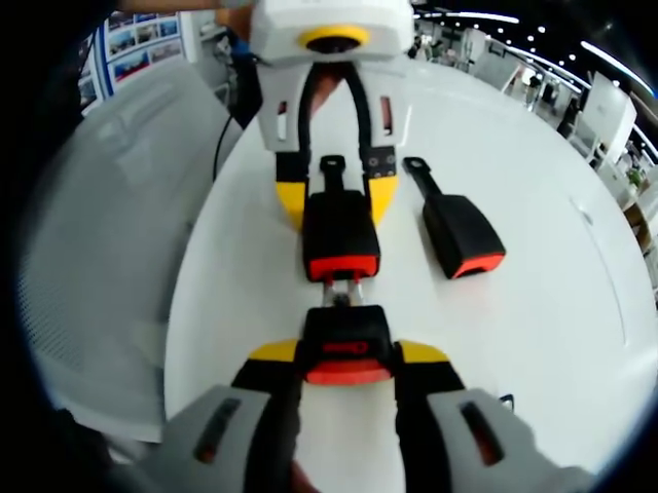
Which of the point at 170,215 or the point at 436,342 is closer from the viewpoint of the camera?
the point at 436,342

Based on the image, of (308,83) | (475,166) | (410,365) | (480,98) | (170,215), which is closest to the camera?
(410,365)

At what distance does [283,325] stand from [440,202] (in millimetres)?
150

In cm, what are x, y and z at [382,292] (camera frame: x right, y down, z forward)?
(3.2, 3.0, 14.8)

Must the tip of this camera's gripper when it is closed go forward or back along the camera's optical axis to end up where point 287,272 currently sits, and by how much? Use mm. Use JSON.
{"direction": "forward", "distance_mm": 34}

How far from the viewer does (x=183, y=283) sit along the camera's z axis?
0.155 metres

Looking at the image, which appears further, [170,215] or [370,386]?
[170,215]

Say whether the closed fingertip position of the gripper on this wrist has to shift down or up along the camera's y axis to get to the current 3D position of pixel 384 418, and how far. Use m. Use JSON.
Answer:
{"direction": "down", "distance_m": 0.042}

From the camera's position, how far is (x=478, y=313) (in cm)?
13.3

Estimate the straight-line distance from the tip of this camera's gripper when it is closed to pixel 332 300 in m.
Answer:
0.032

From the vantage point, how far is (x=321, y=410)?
106mm

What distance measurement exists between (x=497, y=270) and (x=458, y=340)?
7.5cm

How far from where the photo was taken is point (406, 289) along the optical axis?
0.484ft

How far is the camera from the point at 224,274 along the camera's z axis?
16.0cm

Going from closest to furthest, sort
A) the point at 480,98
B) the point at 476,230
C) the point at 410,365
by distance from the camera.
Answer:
1. the point at 410,365
2. the point at 476,230
3. the point at 480,98

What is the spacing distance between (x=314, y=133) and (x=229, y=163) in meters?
0.126

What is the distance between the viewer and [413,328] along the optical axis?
0.434ft

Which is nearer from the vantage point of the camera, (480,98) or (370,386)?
(370,386)

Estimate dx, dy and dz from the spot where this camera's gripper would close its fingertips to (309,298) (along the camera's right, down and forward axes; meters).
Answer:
(-0.023, -0.028, 0.022)

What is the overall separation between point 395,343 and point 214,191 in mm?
239

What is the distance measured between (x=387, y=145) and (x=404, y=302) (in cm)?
10.7

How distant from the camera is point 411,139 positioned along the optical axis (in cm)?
26.6

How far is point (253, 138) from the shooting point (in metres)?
0.285

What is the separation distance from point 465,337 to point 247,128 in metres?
0.410

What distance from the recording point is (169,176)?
18.0 cm

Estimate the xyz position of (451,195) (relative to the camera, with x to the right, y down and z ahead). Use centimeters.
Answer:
(9.9, -4.6, 16.6)

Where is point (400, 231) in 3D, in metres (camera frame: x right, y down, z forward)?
(0.052, -0.015, 0.175)
